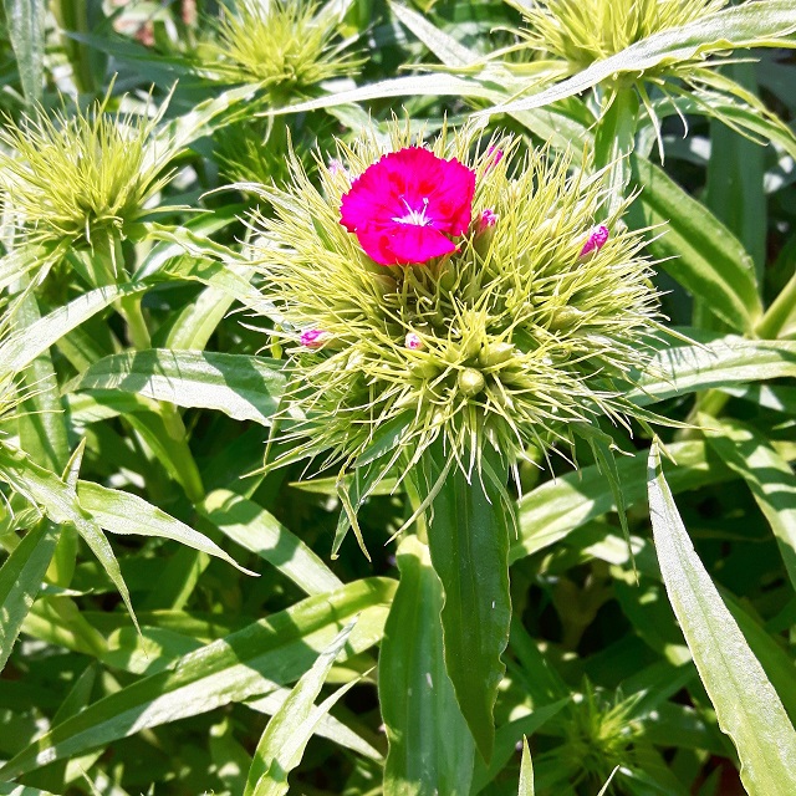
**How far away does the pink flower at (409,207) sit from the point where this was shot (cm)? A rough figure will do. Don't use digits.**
Twenty-four centimetres

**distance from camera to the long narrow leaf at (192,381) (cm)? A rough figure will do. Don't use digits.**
Twenty-nine centimetres

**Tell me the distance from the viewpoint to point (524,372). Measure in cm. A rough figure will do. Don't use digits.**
Twenty-four centimetres

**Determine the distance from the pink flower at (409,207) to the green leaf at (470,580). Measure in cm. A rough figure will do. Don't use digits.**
Seven centimetres

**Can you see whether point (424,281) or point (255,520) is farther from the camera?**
Point (255,520)

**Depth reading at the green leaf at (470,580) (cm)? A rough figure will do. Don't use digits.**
Twenty-seven centimetres

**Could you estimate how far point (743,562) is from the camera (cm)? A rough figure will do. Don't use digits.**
Thirty-six centimetres

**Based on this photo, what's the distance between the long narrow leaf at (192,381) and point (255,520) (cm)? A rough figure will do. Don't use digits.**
Four centimetres

